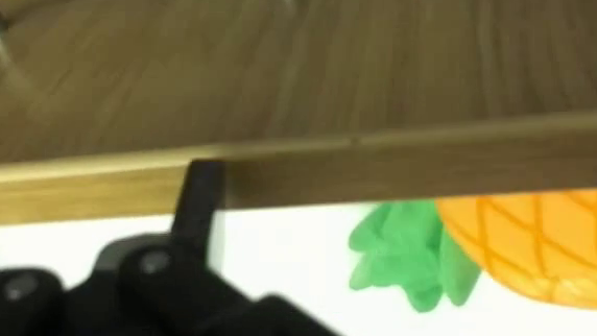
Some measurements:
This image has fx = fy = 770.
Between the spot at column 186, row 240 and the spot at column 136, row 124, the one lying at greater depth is the spot at column 136, row 124.
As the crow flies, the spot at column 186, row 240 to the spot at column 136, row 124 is 5.1 centimeters.
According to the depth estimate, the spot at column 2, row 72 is 20.2 centimeters from the camera.
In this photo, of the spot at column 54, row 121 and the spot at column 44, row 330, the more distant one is the spot at column 54, row 121.
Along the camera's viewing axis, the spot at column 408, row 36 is 17.0 centimeters out.
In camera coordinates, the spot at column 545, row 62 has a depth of 15.3 centimeters.
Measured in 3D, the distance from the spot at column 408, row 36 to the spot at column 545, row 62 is 3.1 centimeters.
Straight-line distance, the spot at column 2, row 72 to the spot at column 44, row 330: 11.9 centimeters.
